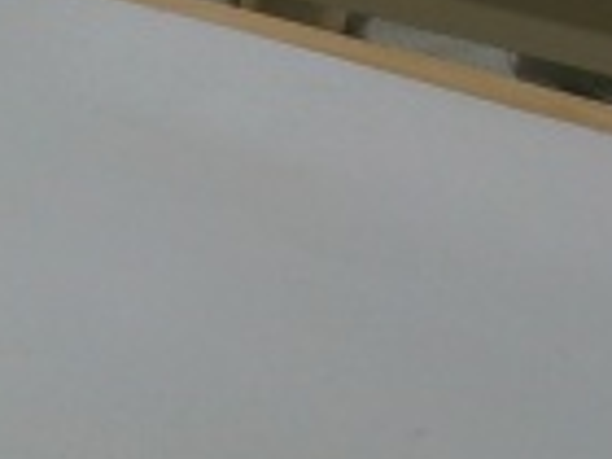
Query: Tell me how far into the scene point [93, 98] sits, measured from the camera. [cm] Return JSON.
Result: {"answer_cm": 36}
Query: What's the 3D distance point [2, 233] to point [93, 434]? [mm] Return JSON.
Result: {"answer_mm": 87}
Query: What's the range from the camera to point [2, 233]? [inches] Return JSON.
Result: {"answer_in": 11}
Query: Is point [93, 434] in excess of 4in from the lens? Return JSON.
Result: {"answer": true}
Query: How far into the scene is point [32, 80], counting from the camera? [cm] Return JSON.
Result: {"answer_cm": 37}
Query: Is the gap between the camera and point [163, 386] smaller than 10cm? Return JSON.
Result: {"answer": false}
